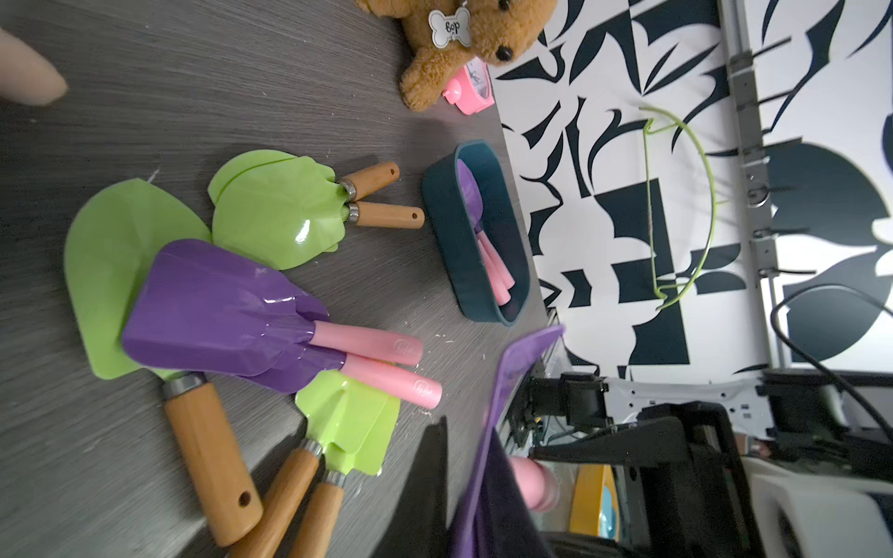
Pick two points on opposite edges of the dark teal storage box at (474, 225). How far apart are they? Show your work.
Real span ≈ 21.1 cm
Edge pixels: (453, 152), (503, 324)
Span in pixels = √((503 − 453)² + (324 − 152)²) = 179 px
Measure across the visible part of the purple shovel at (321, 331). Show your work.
Real span ≈ 19.2 cm
Edge pixels: (139, 296), (422, 351)
Span in pixels = √((422 − 139)² + (351 − 296)²) = 288 px
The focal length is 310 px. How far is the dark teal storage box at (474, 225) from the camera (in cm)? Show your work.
Distance = focal length × real span ÷ span in pixels = 310 × 21.1 ÷ 179 = 36.5 cm
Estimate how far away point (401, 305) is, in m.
0.346
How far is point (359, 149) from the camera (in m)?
0.329
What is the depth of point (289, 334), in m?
0.219
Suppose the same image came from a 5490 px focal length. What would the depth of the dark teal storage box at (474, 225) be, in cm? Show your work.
Distance = focal length × real span ÷ span in pixels = 5490 × 21.1 ÷ 179 = 647.1 cm
